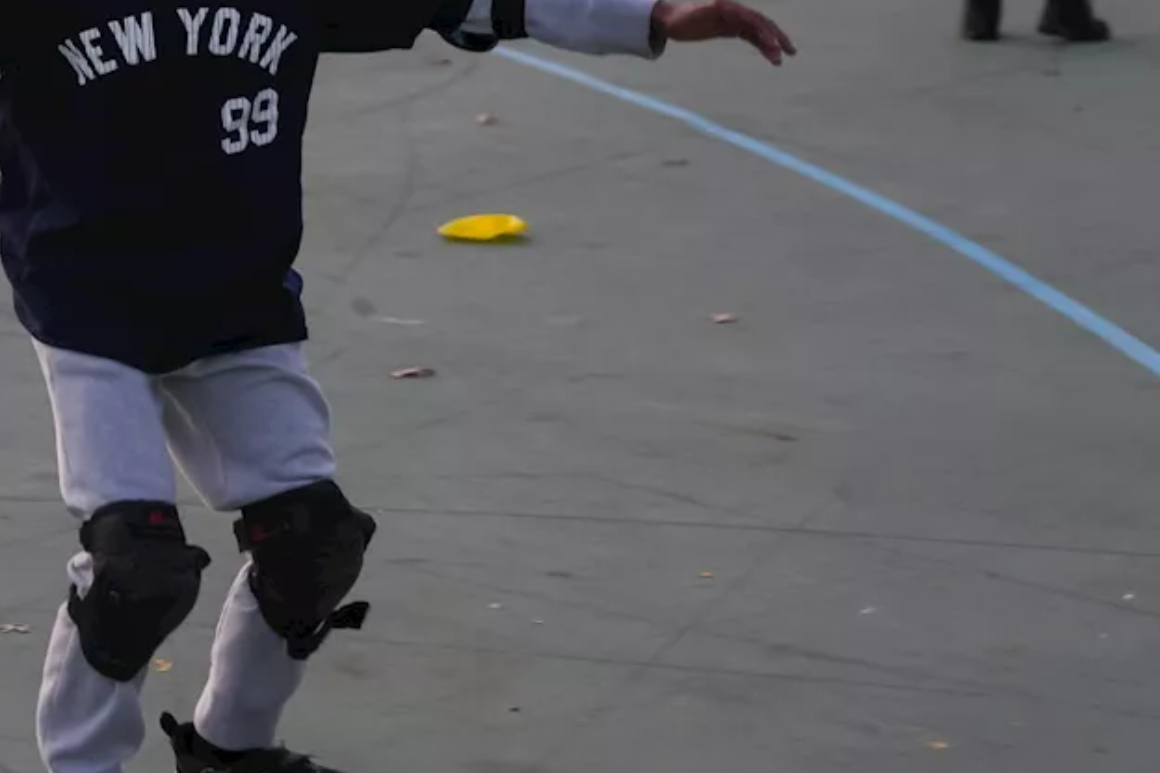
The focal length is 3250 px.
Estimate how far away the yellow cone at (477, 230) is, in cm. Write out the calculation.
Edges: (438, 231), (528, 227)
True size ≈ 25.2 cm
Apparent size = √((528 − 438)² + (231 − 227)²) = 90 px
Depth = focal length × true size ÷ apparent size = 3250 × 25.2 ÷ 90 = 910.0 cm
